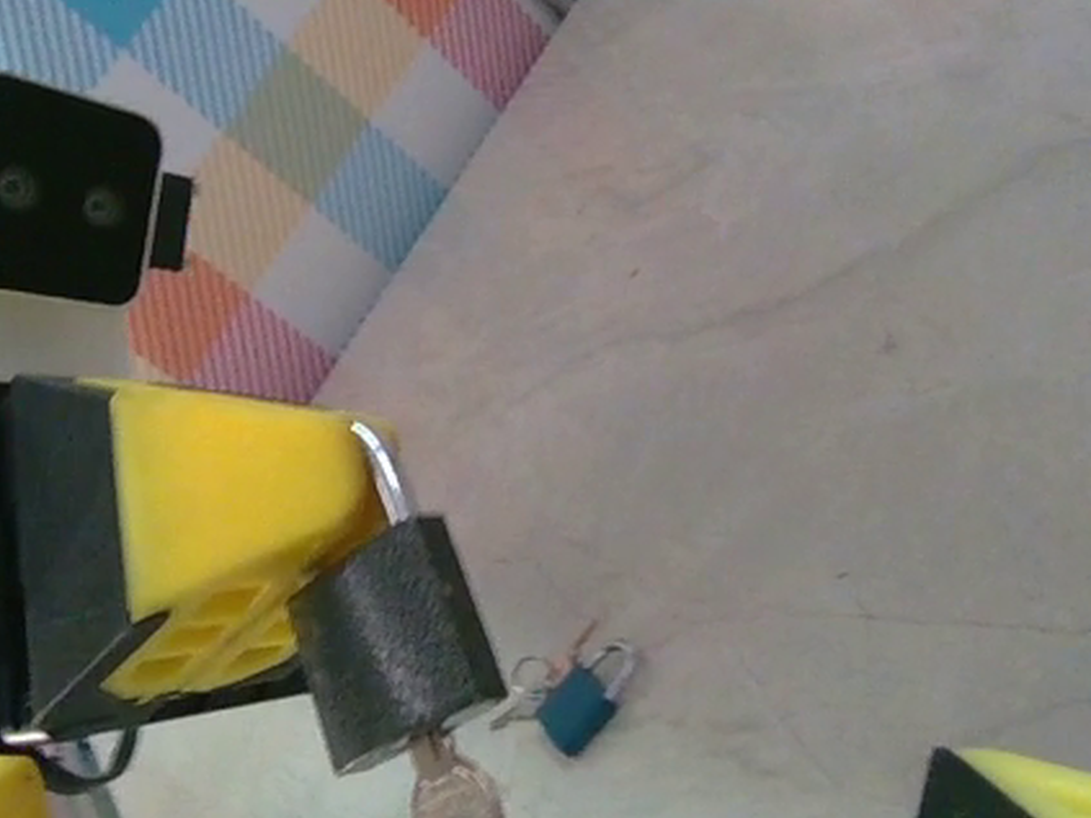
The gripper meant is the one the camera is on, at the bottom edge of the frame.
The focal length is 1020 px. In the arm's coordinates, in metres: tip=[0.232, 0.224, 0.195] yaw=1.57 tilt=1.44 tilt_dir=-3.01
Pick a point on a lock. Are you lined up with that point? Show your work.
Lock: at (398, 641)
Spot straight below the gripper: below the picture
Gap right in the picture ≈ -0.026 m
Gap up in the picture ≈ 0.042 m
Picture right, in the arm's axes = (cos(yaw), sin(yaw)) = (cos(1.57), sin(1.57)) = (0.001, 1.000)
Picture up, in the arm's axes = (-sin(yaw), cos(yaw)) = (-1.000, 0.001)
Move = gap right × picture right + gap up × picture up = -0.026 × (0.001, 1.000) + 0.042 × (-1.000, 0.001) = (-0.042, -0.026) m
Target = tip + move = (0.232, 0.224) + (-0.042, -0.026) = (0.190, 0.198) m
Distance to move = √((-0.042)² + (-0.026)²) = 0.049 m
Lined up (within 0.02 m)? 0.049 ≥ 0.02, so no
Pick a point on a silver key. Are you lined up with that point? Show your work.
Silver key: at (457, 793)
Spot straight below the gripper: below the picture
Gap right in the picture ≈ -0.030 m
Gap up in the picture ≈ 0.028 m
Picture right, in the arm's axes = (cos(yaw), sin(yaw)) = (cos(1.57), sin(1.57)) = (0.001, 1.000)
Picture up, in the arm's axes = (-sin(yaw), cos(yaw)) = (-1.000, 0.001)
Move = gap right × picture right + gap up × picture up = -0.030 × (0.001, 1.000) + 0.028 × (-1.000, 0.001) = (-0.028, -0.030) m
Target = tip + move = (0.232, 0.224) + (-0.028, -0.030) = (0.204, 0.194) m
Distance to move = √((-0.028)² + (-0.030)²) = 0.041 m
Lined up (within 0.02 m)? 0.041 ≥ 0.02, so no
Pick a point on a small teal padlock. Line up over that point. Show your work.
Small teal padlock: at (576, 703)
Spot straight below the gripper: below the picture
Gap right in the picture ≈ -0.118 m
Gap up in the picture ≈ 0.171 m
Picture right, in the arm's axes = (cos(yaw), sin(yaw)) = (cos(1.57), sin(1.57)) = (0.001, 1.000)
Picture up, in the arm's axes = (-sin(yaw), cos(yaw)) = (-1.000, 0.001)
Move = gap right × picture right + gap up × picture up = -0.118 × (0.001, 1.000) + 0.171 × (-1.000, 0.001) = (-0.171, -0.118) m
Target = tip + move = (0.232, 0.224) + (-0.171, -0.118) = (0.061, 0.106) m
Distance to move = √((-0.171)² + (-0.118)²) = 0.208 m
Lined up to begin with (within 0.02 m)? 0.208 ≥ 0.02, so no
